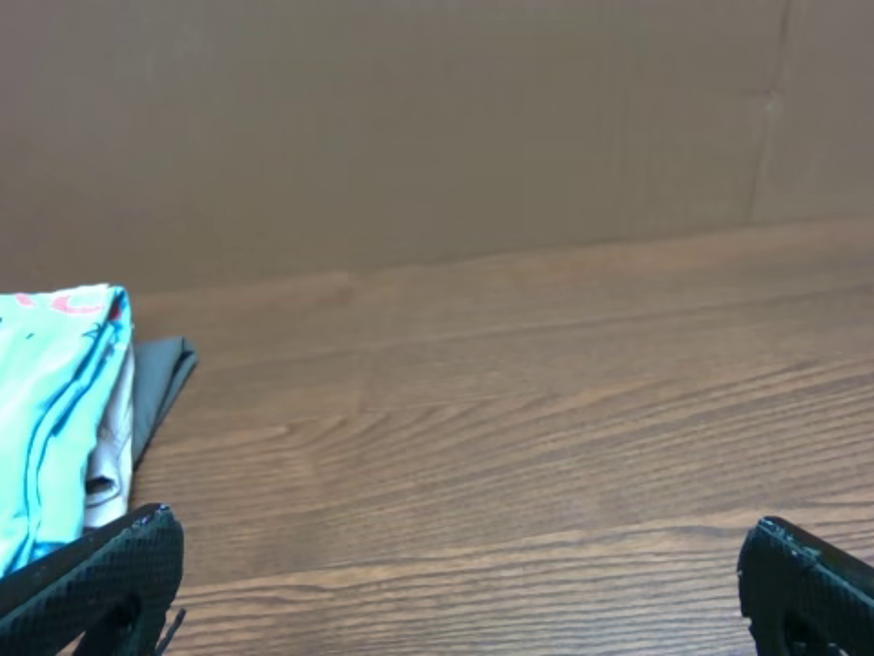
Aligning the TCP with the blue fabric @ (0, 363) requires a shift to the left.
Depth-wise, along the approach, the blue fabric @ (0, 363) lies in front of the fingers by 0.214 m.
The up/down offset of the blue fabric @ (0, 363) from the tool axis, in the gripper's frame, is 0.088 m down.
